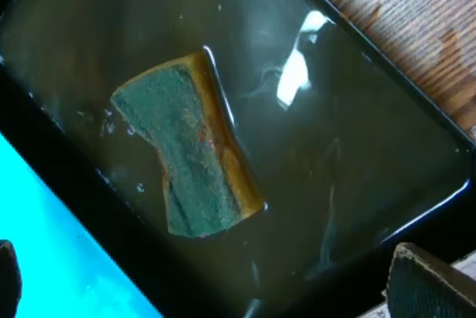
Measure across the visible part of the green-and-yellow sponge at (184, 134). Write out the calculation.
Real size ~ 9.5 cm
Edge pixels: (155, 67), (226, 229)
Apparent size = sqrt((226 - 155)**2 + (229 - 67)**2) = 177 px
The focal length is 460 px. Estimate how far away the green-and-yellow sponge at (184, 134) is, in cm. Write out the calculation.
Distance from the camera = focal length * real size / apparent size = 460 * 9.5 / 177 = 24.7 cm
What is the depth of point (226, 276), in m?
0.278
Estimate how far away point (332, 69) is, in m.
0.227
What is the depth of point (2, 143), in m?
0.327
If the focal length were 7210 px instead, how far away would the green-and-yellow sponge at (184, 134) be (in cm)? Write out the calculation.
Distance from the camera = focal length * real size / apparent size = 7210 * 9.5 / 177 = 387.0 cm
